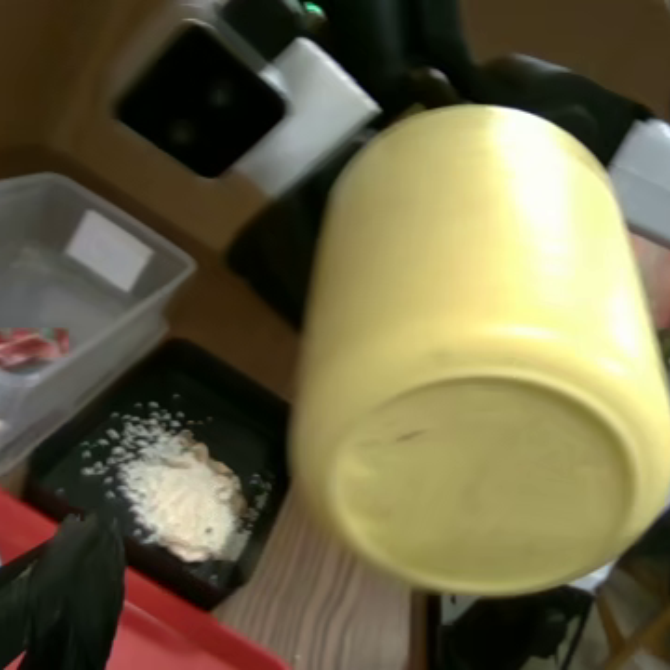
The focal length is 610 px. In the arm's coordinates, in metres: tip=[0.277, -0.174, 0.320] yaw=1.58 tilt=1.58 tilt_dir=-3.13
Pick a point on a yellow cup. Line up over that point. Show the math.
Yellow cup: at (475, 345)
Going straight down, the gripper lands: below the image
Gap right in the image ~ -0.007 m
Gap up in the image ~ 0.009 m
Image right, in the arm's axes = (cos(yaw), sin(yaw)) = (cos(1.58), sin(1.58)) = (-0.009, 1.000)
Image up, in the arm's axes = (-sin(yaw), cos(yaw)) = (-1.000, -0.009)
Move = gap right * image right + gap up * image up = -0.007 * (-0.009, 1.000) + 0.009 * (-1.000, -0.009) = (-0.009, -0.007) m
New position = tip + move = (0.277, -0.174) + (-0.009, -0.007) = (0.268, -0.181) m
Length of the move = sqrt((-0.009)**2 + (-0.007)**2) = 0.011 m
Already lined up (within 0.02 m)? 0.011 < 0.02, so yes
